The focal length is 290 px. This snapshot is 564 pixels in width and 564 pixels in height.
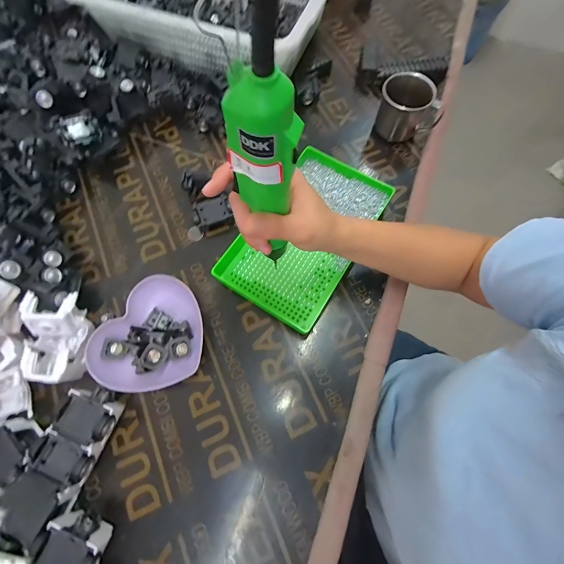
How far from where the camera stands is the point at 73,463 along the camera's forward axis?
1.029 ft

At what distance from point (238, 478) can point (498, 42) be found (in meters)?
2.39

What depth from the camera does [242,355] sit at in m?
0.38

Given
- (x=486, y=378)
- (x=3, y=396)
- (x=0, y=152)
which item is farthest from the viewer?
(x=0, y=152)

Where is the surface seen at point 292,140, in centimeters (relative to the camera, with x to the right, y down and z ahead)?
(0.6, -7.9, 16.2)

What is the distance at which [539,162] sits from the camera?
139.0cm

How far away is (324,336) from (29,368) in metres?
0.35

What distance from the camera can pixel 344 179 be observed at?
1.414 feet

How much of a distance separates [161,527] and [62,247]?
363 millimetres

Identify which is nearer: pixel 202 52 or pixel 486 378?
pixel 486 378

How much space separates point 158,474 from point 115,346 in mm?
162

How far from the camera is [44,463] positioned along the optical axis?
31.4cm

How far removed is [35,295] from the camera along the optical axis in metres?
0.36

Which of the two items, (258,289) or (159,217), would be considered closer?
(258,289)

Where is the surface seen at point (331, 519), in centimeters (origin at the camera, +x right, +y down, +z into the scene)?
(5.5, 26.2, 32.0)

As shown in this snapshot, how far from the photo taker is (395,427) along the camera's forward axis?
0.39m

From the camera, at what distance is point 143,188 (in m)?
0.47

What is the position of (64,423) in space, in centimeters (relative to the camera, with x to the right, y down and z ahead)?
(-23.8, 15.5, 32.6)

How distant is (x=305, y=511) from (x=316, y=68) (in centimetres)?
66.8

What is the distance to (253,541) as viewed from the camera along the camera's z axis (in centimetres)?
31.6

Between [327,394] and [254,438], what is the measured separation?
0.10 m

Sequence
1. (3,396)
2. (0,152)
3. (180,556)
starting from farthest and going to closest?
(0,152), (3,396), (180,556)

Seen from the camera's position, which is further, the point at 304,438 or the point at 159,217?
the point at 159,217
